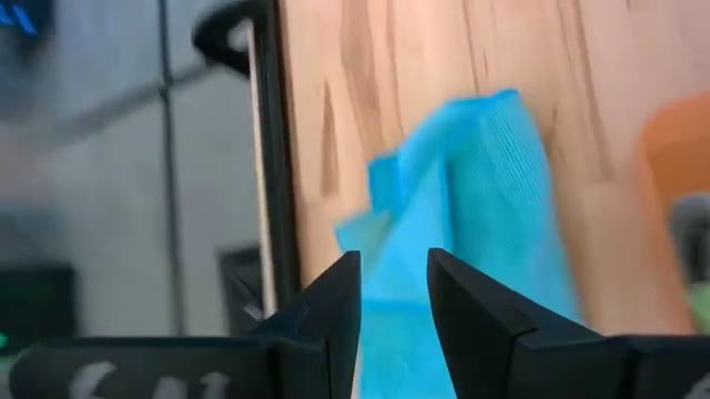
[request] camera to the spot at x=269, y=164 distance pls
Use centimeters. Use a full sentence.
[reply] The spot at x=269, y=164 lies at roughly 33.8 cm from the camera.
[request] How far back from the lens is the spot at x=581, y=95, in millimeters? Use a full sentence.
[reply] Looking through the camera, the spot at x=581, y=95 is about 230 mm away.
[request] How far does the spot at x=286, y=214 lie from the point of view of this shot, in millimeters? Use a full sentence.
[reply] The spot at x=286, y=214 has a depth from the camera of 329 mm.
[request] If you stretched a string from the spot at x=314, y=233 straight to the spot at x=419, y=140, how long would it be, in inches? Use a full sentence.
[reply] distance from the spot at x=314, y=233 to the spot at x=419, y=140 is roughly 5.1 in
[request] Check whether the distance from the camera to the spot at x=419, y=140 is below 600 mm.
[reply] yes
